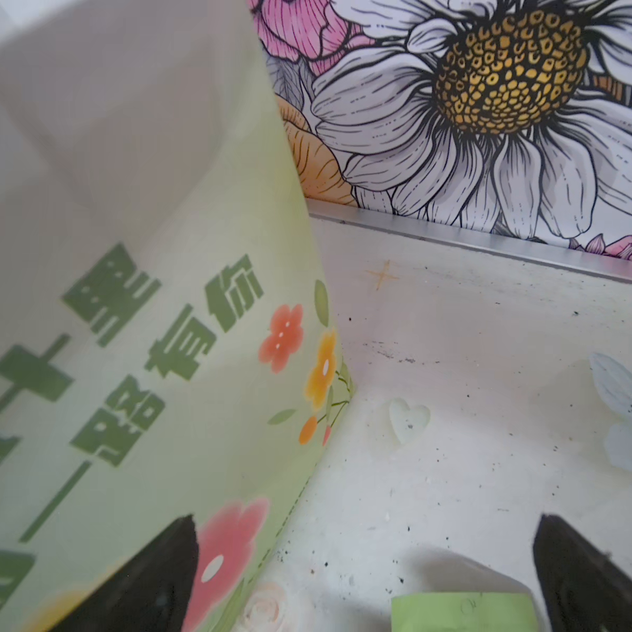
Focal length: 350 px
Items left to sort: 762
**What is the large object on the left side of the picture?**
It is a pale green paper bag or box with green Chinese characters and colourful flowers printed on it.

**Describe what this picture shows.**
A gripper's dark fingertips are over a worn white surface with a small green object between them, a pale green printed bag or box on the left and a floral panel with a big white daisy behind.

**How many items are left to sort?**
762 items

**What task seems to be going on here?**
The gripper seems to be reaching for the small green object between its fingers, perhaps to pick it up.

**Determine how far the end effector tips are from the pale green packet at x=465, y=612. Reply in plain English.**
Roughly 157mm.

